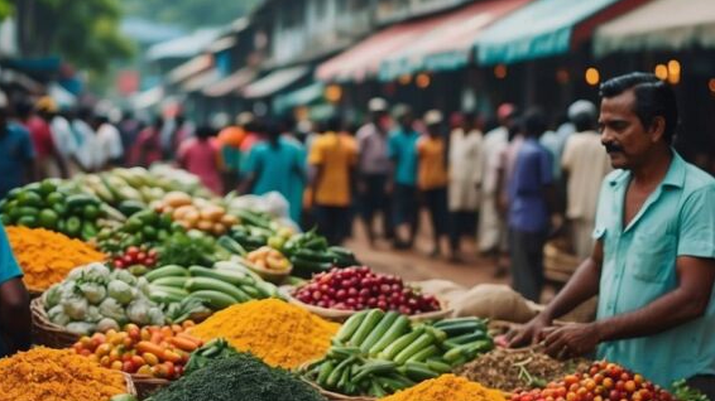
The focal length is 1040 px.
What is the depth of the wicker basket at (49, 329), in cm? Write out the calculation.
Endpoints: (30, 300), (76, 343)
Physical span ≈ 31.6 cm
Span in pixels = √((76 - 30)² + (343 - 300)²) = 63 px
Depth = focal length · physical span / span in pixels = 1040 · 31.6 / 63 = 521.7 cm
